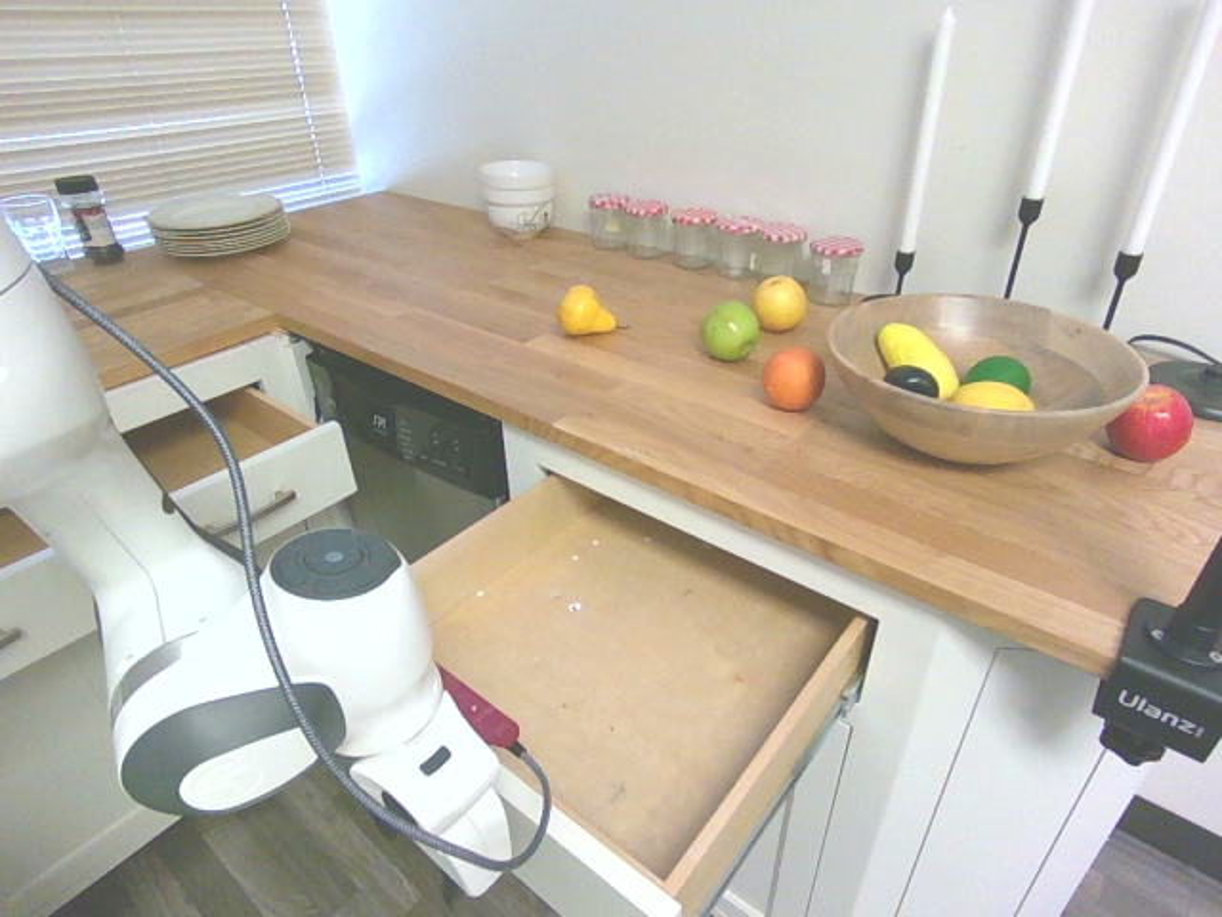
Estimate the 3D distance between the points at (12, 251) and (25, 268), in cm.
0.7
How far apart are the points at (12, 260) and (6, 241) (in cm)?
0.7
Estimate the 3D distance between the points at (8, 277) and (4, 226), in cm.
2.3
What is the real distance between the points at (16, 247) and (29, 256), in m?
0.009
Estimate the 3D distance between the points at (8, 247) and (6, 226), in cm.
1.1
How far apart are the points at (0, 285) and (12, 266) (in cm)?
1.1
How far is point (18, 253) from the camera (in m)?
0.271
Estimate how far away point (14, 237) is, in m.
0.274
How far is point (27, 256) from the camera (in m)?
0.278
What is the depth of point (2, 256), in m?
0.262
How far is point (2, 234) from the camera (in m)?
0.266
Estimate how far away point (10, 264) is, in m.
0.265
